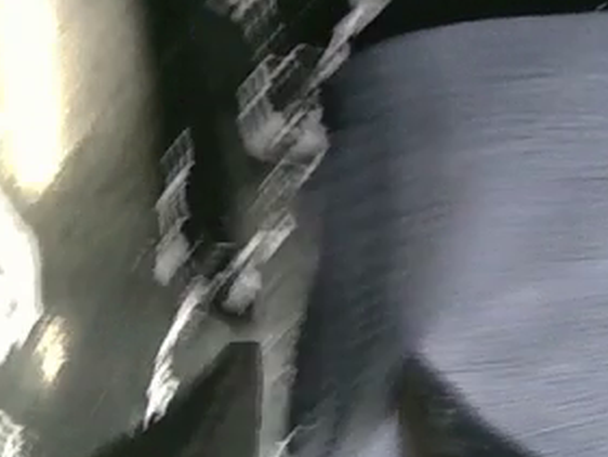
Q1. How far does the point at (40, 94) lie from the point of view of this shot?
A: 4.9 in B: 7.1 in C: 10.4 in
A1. A

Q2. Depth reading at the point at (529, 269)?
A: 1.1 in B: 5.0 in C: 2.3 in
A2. B

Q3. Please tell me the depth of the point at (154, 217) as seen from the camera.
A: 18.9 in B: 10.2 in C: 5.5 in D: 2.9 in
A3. C

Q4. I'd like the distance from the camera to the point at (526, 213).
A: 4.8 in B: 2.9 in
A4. A

